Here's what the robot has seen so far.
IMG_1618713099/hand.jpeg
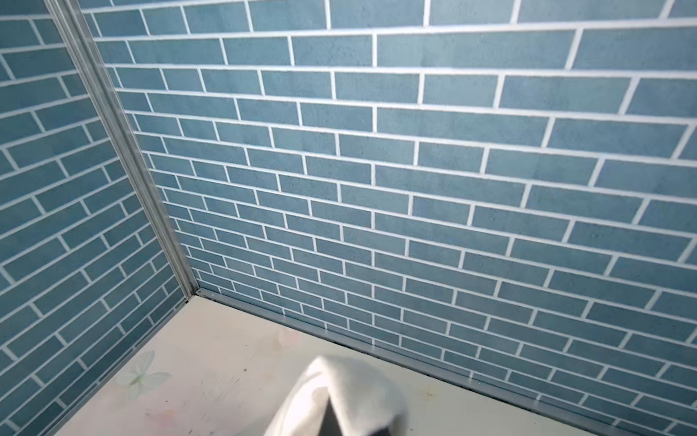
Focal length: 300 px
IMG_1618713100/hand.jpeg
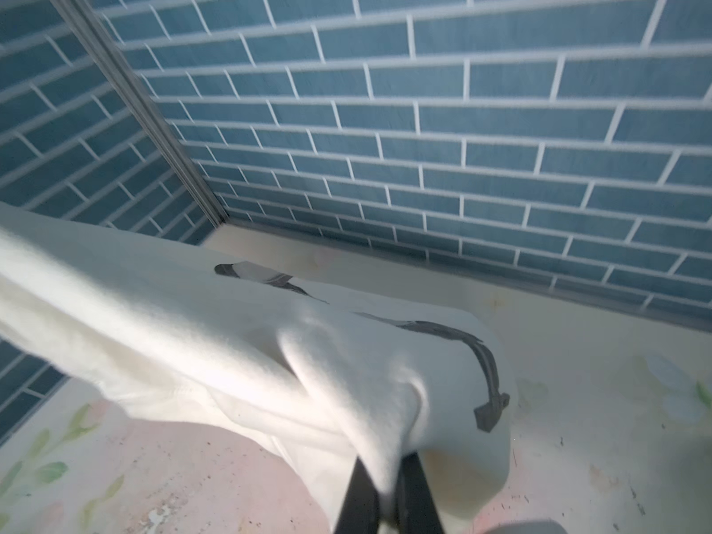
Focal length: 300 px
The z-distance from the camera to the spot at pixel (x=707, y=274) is thirty-four centimetres.
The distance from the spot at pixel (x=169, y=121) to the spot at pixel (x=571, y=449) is eighty-six centimetres.
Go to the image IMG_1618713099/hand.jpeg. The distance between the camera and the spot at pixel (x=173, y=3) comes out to forty-six centimetres.
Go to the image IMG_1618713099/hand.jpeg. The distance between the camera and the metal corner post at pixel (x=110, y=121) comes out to sixty-one centimetres.
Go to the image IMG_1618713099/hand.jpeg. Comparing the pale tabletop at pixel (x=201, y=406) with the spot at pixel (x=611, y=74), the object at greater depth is the pale tabletop at pixel (x=201, y=406).
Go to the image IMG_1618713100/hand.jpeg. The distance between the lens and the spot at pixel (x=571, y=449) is thirty-two centimetres.
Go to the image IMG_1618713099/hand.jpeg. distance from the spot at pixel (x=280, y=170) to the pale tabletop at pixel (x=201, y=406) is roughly forty-seven centimetres
